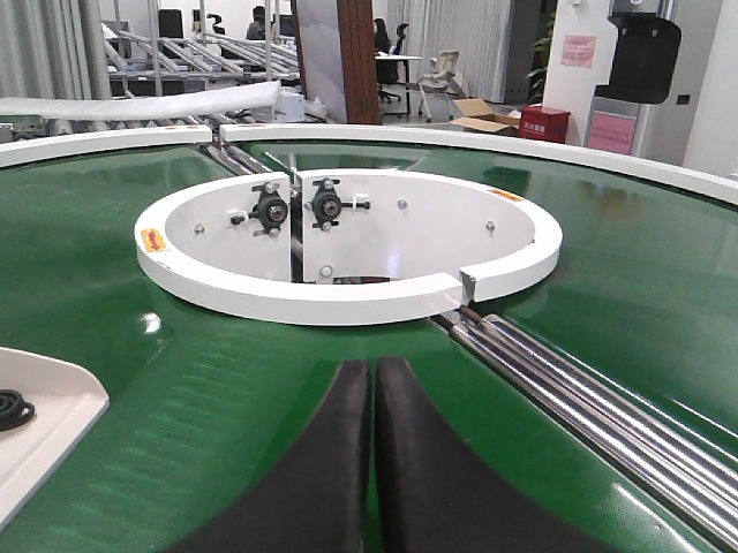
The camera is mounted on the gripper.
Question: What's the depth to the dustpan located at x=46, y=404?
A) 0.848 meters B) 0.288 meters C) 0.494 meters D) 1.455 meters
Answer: C) 0.494 meters

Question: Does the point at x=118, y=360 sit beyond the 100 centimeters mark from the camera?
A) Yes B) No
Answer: B) No

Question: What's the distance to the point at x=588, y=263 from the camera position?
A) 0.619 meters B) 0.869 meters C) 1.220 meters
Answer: B) 0.869 meters

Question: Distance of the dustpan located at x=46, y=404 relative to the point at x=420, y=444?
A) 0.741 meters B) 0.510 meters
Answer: B) 0.510 meters

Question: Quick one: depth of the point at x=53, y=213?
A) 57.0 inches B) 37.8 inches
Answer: B) 37.8 inches

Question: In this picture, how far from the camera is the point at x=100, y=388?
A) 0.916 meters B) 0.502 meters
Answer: B) 0.502 meters

